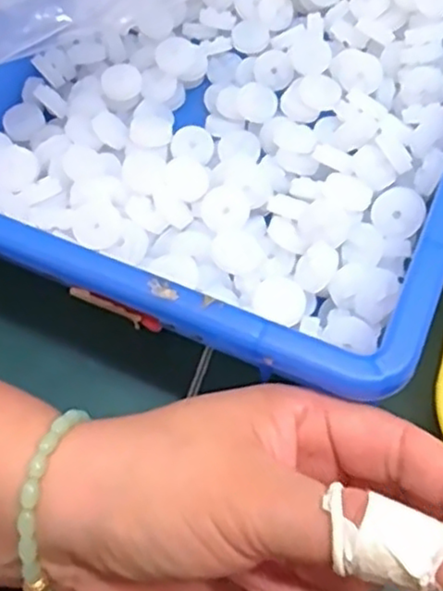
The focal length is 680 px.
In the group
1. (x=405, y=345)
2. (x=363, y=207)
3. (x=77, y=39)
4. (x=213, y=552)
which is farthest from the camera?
(x=77, y=39)

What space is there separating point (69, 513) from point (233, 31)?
266mm

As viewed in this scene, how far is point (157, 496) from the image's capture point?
20.6cm

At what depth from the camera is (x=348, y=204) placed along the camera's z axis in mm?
289

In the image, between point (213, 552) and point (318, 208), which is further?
point (318, 208)

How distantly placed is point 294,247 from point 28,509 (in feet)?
0.48

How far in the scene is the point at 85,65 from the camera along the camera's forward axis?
356 millimetres

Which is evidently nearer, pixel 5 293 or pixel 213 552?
pixel 213 552

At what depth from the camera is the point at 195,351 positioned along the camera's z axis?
0.30 m

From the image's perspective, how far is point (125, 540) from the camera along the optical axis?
0.20m

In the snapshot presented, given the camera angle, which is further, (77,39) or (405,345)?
(77,39)

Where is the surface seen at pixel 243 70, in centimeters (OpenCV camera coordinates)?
(1.2, -12.2, 35.4)

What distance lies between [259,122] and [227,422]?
170 mm

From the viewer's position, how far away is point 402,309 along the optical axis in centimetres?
23.6

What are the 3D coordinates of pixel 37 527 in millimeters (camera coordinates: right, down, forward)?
(-55, 69, 214)

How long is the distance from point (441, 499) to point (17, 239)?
6.93 inches

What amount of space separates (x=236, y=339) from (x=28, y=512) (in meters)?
0.08

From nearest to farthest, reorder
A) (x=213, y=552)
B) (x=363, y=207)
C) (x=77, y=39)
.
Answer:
1. (x=213, y=552)
2. (x=363, y=207)
3. (x=77, y=39)

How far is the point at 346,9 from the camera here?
1.159ft

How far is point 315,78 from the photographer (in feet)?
1.10

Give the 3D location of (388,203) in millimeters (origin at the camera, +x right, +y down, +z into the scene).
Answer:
(72, -40, 290)

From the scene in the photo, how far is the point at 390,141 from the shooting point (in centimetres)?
30.4

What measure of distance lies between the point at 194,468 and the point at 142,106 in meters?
0.20
